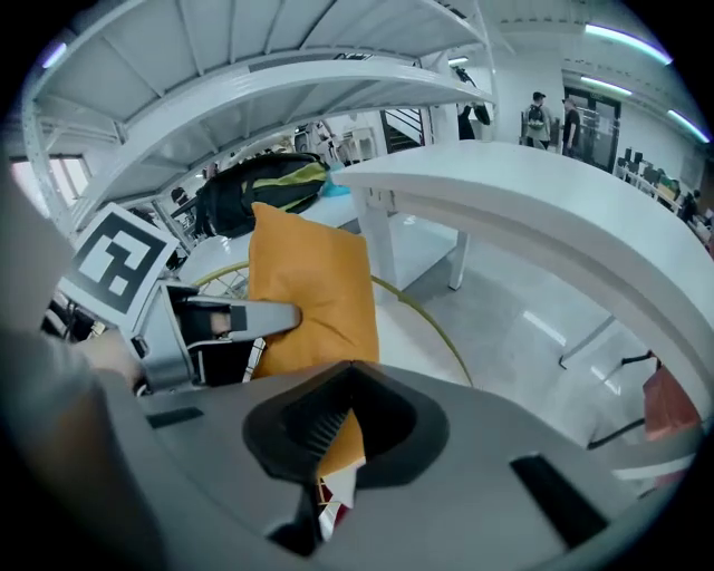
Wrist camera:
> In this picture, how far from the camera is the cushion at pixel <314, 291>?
16.8 centimeters.
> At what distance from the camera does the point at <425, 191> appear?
15.6 centimeters.
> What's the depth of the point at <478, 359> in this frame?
64.7 centimeters.
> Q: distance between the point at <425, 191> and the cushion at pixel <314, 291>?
15.6 centimeters.
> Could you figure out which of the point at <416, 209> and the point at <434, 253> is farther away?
The point at <434, 253>.
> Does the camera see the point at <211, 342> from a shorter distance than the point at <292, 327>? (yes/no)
Yes.
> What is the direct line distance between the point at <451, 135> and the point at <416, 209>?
154.7 centimeters.
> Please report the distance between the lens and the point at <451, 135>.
102.9 centimeters.
